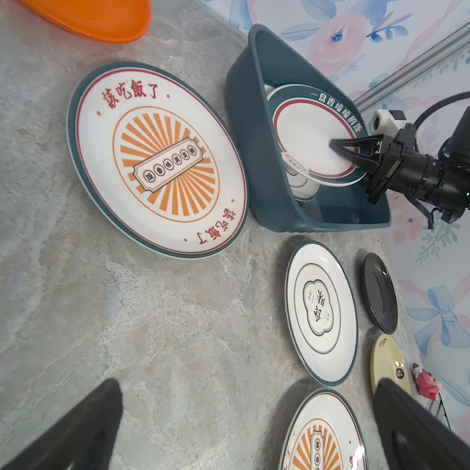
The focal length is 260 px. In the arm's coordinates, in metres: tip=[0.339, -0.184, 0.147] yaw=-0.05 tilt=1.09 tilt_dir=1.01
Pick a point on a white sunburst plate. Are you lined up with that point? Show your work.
White sunburst plate: at (156, 160)
Going straight down, the gripper lands at: (120, 377)
Gap right in the picture ≈ -0.001 m
Gap up in the picture ≈ 0.175 m
Picture right, in the arm's axes = (cos(yaw), sin(yaw)) = (cos(-0.05), sin(-0.05)) = (0.999, -0.050)
Picture up, in the arm's axes = (-sin(yaw), cos(yaw)) = (0.050, 0.999)
Move = gap right × picture right + gap up × picture up = -0.001 × (0.999, -0.050) + 0.175 × (0.050, 0.999) = (0.008, 0.175) m
Goal = tip + move = (0.339, -0.184) + (0.008, 0.175) = (0.347, -0.009) m
Length of the move = √(0.008² + 0.175²) = 0.175 m
Lined up (within 0.02 m)? 0.175 ≥ 0.02, so no
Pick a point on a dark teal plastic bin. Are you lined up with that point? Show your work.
Dark teal plastic bin: at (268, 62)
Going straight down, the gripper lands at: (120, 377)
Gap right in the picture ≈ 0.113 m
Gap up in the picture ≈ 0.369 m
Picture right, in the arm's axes = (cos(yaw), sin(yaw)) = (cos(-0.05), sin(-0.05)) = (0.999, -0.050)
Picture up, in the arm's axes = (-sin(yaw), cos(yaw)) = (0.050, 0.999)
Move = gap right × picture right + gap up × picture up = 0.113 × (0.999, -0.050) + 0.369 × (0.050, 0.999) = (0.131, 0.363) m
Goal = tip + move = (0.339, -0.184) + (0.131, 0.363) = (0.470, 0.179) m
Length of the move = √(0.131² + 0.363²) = 0.386 m
Lined up (within 0.02 m)? 0.386 ≥ 0.02, so no
